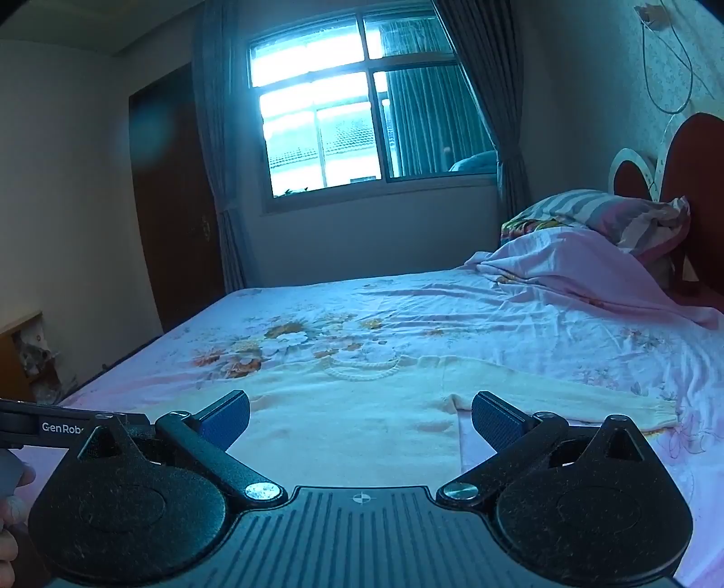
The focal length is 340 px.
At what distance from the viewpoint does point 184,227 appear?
7.774ft

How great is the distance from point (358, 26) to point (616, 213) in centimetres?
220.8

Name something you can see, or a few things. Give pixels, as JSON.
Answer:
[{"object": "red headboard", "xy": [697, 181]}]

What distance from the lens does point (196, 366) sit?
0.821 metres

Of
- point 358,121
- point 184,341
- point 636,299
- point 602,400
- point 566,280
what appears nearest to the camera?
point 602,400

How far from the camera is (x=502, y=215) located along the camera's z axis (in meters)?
1.963

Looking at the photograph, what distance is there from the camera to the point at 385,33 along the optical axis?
6.022ft

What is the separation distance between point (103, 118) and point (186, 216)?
1402 mm

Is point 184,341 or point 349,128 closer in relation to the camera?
point 184,341

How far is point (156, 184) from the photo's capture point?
2296mm

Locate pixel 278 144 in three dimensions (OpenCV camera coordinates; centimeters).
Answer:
(-62.2, -125.2, 224.7)

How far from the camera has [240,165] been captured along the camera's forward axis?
7.131ft

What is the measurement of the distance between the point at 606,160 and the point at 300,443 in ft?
6.426

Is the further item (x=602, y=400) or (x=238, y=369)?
(x=238, y=369)

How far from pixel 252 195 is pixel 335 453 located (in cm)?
219.9

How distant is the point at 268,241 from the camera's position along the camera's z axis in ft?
7.547

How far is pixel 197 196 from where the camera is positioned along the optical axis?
7.441ft

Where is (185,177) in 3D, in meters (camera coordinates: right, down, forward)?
(-1.377, -1.050, 2.234)
